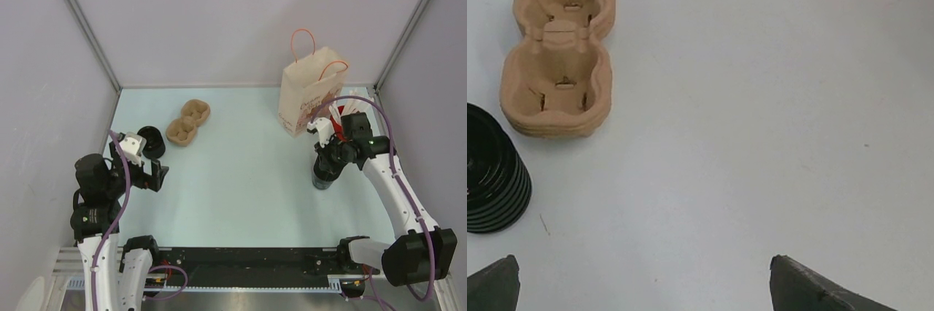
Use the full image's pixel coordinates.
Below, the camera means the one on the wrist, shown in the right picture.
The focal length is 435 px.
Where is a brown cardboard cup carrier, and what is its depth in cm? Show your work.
Pixel: (559, 53)
Edge pixels: (517, 45), (606, 48)
Span in pixels = √((606 − 517)² + (48 − 45)²) = 89 px
Real span ≈ 9.0 cm
Distance from the camera = focal length × real span / span in pixels = 435 × 9.0 / 89 = 44.0 cm
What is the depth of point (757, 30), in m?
0.500
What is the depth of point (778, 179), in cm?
43.5
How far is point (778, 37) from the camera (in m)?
0.496
